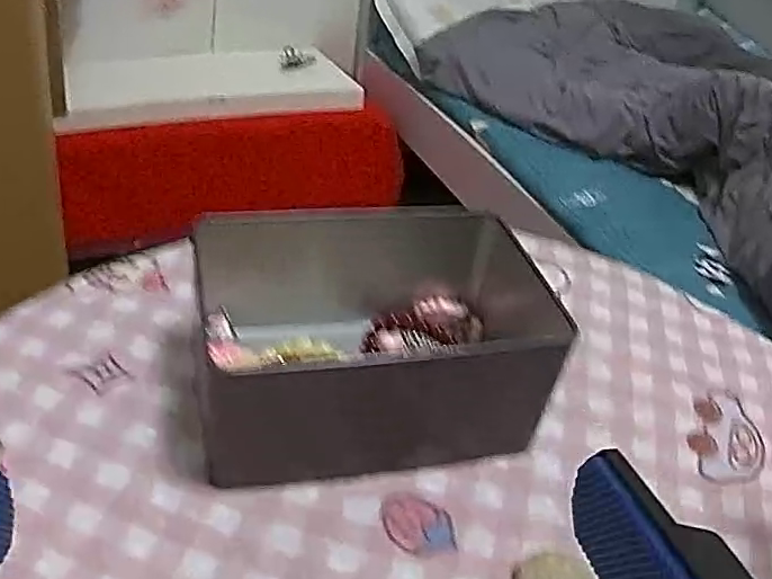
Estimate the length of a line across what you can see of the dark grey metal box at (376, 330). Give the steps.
Real size ≈ 11.5 cm
Edge pixels: (373, 209), (381, 473)
Size in the image = √((381 − 373)² + (473 − 209)²) = 264 px
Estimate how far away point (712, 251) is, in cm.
98.6
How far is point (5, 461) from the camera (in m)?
0.262
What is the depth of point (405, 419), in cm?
25.4
